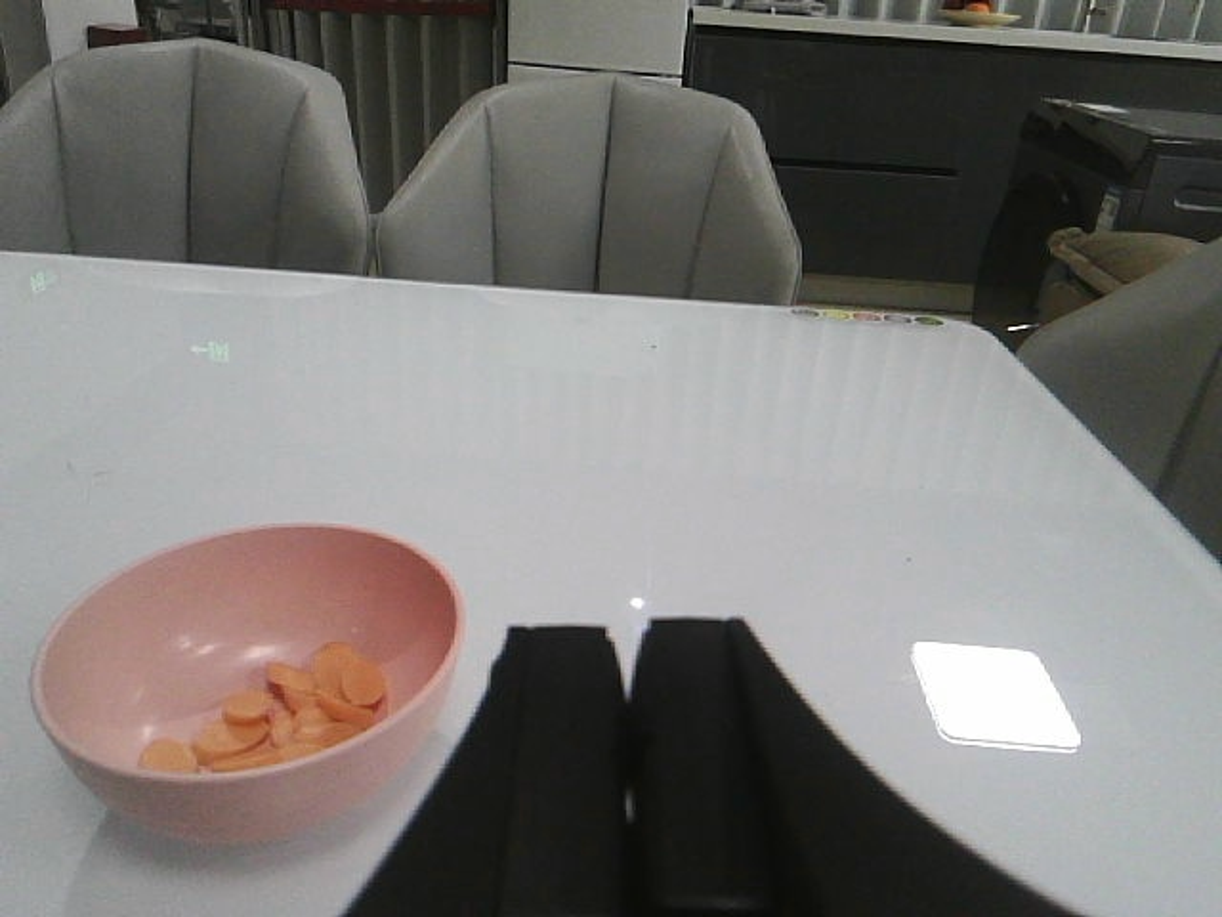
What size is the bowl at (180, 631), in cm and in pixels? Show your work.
Physical size ≈ 13.1 cm
Opposite edges: (72, 771), (451, 581)
Size in pixels = √((451 − 72)² + (771 − 581)²) = 424 px
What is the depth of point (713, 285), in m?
1.078
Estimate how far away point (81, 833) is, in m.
0.307
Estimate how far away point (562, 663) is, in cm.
10.3
